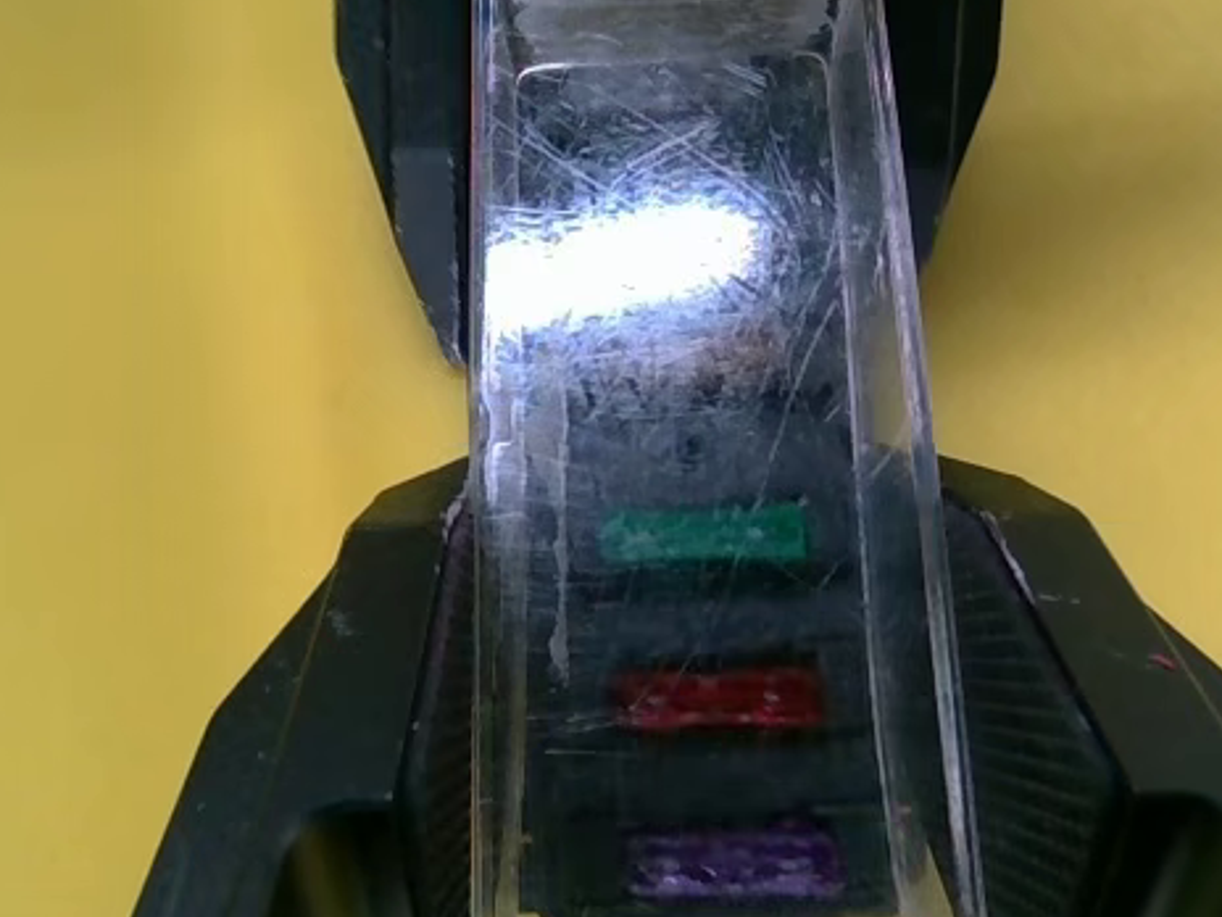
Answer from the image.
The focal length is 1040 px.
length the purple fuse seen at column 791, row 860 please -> 18 mm
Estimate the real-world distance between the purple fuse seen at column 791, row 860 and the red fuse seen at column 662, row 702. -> 16 mm
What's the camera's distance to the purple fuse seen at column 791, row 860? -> 84 mm
